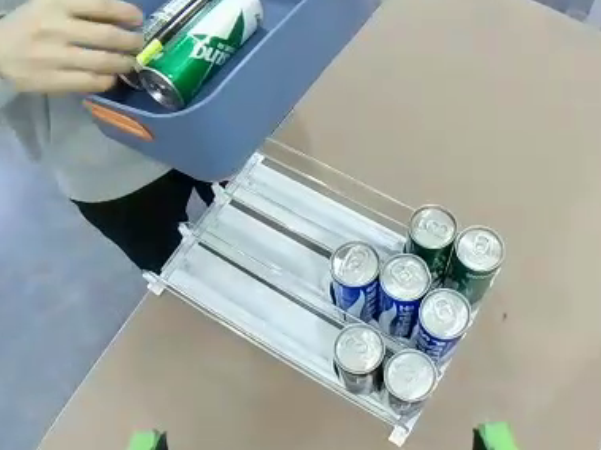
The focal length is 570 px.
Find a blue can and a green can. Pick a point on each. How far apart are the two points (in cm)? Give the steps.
Blue can: at (406, 281), depth: about 56.3 cm
Green can: at (199, 51), depth: about 48.3 cm
Gap in the image plane: about 28.5 cm
Depth gap = 56.3 - 48.3 = 8.0 cm
Total distance = sqrt(gap in the image plane^2 + depth gap^2) = sqrt(28.5^2 + 8.0^2) = 29.6 cm
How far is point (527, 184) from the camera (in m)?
0.76
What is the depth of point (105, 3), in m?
0.41
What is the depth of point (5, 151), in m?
1.98
